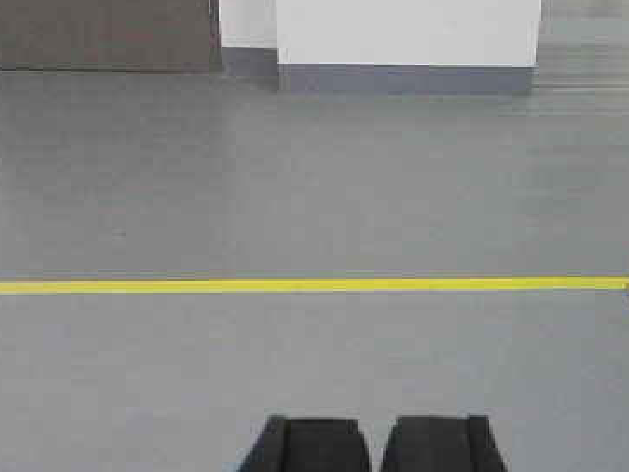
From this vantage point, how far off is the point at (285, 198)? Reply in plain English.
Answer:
The distance between the camera and the point at (285, 198) comes out to 2.32 m.
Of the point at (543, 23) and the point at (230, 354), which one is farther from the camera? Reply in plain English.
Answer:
Of the pair the point at (230, 354) and the point at (543, 23), the one farther out is the point at (543, 23).
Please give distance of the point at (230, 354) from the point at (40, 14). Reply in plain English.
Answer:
The vector from the point at (230, 354) to the point at (40, 14) has a length of 2.12 m.
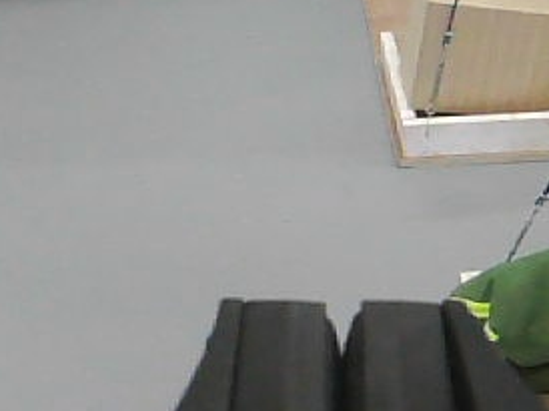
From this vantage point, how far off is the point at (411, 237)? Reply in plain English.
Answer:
The distance between the camera and the point at (411, 237) comes out to 1.79 m.
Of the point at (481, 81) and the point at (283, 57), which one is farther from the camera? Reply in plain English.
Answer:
Of the pair the point at (283, 57) and the point at (481, 81), the one farther out is the point at (283, 57).
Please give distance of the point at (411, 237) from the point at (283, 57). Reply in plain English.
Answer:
The vector from the point at (411, 237) to the point at (283, 57) has a length of 0.93 m.
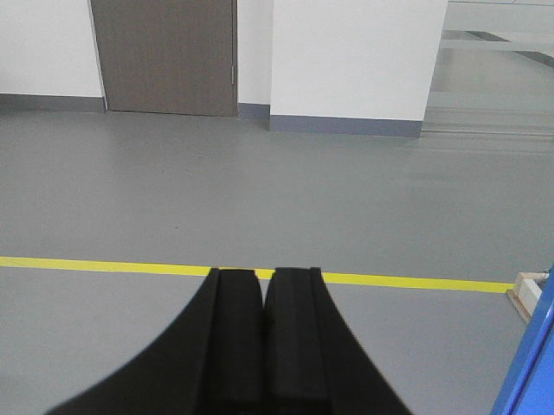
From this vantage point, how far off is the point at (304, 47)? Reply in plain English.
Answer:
The distance between the camera and the point at (304, 47) comes out to 2.46 m.
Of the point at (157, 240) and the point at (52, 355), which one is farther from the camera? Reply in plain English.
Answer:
Of the pair the point at (52, 355) and the point at (157, 240), the one farther out is the point at (157, 240).
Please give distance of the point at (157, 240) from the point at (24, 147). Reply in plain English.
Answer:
The vector from the point at (157, 240) to the point at (24, 147) has a length of 1.27 m.
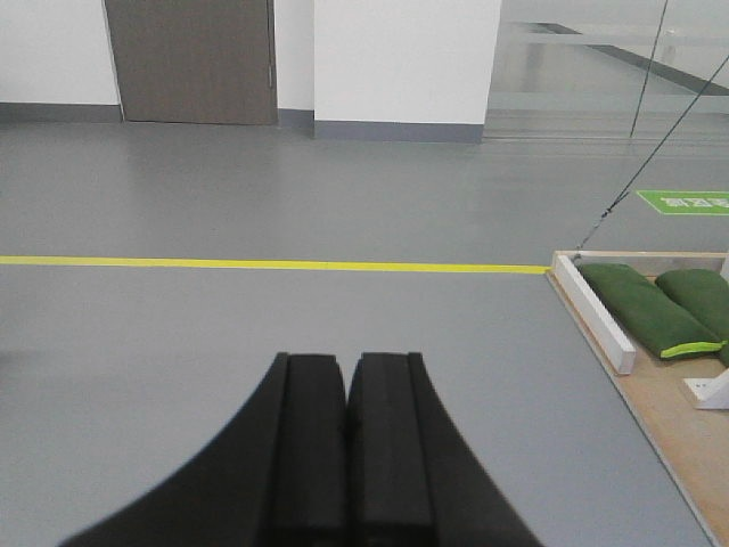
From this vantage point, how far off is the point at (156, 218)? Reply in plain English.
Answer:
The distance between the camera and the point at (156, 218) comes out to 2.22 m.
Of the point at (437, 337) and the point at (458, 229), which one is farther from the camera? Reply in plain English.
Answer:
Of the pair the point at (458, 229) and the point at (437, 337), the one farther out is the point at (458, 229).
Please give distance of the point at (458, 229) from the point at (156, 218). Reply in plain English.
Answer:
The vector from the point at (458, 229) to the point at (156, 218) has a length of 1.18 m.
